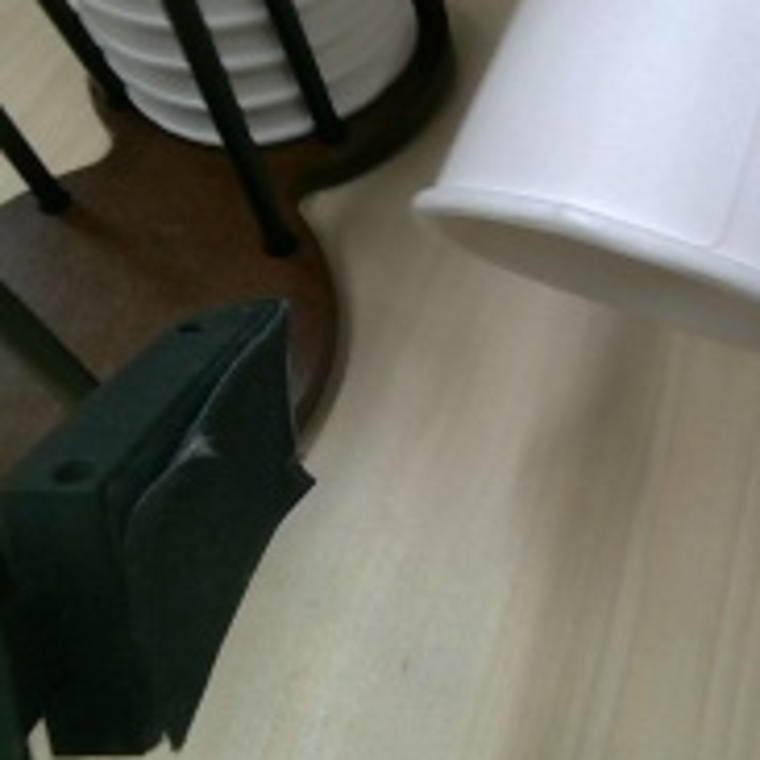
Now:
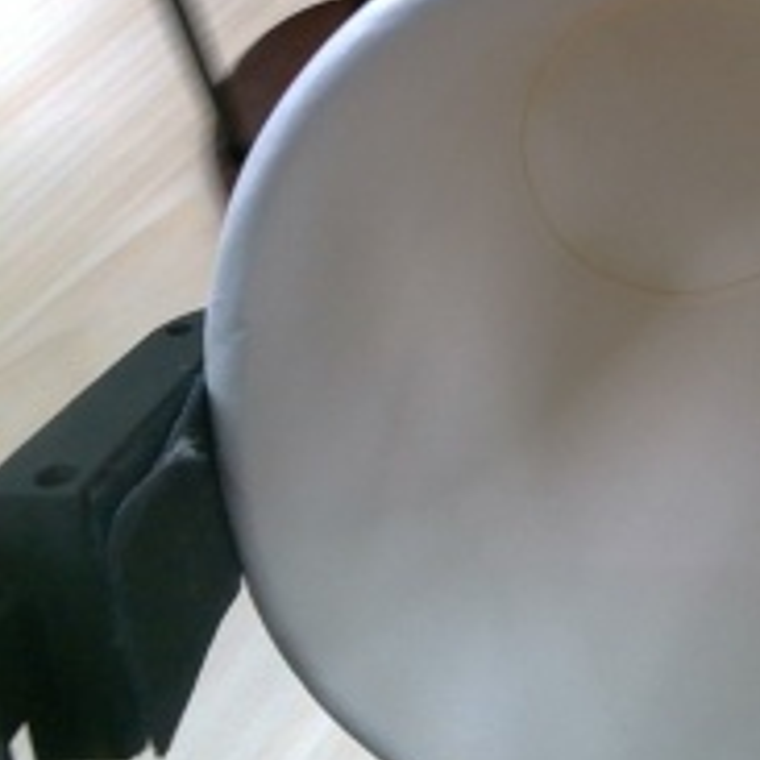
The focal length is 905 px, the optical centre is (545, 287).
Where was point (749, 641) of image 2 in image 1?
out of view
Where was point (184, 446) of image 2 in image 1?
on the gripper
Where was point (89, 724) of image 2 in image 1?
on the gripper
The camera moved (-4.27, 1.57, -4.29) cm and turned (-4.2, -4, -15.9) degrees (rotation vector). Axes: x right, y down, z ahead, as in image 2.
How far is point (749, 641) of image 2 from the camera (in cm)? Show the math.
In image 1: out of view, so can't triangulate
Estimated depth ≈ 9.2 cm
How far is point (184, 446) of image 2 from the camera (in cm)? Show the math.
In image 1: it moves with the camera, so can't triangulate
Estimated depth ≈ 7.2 cm
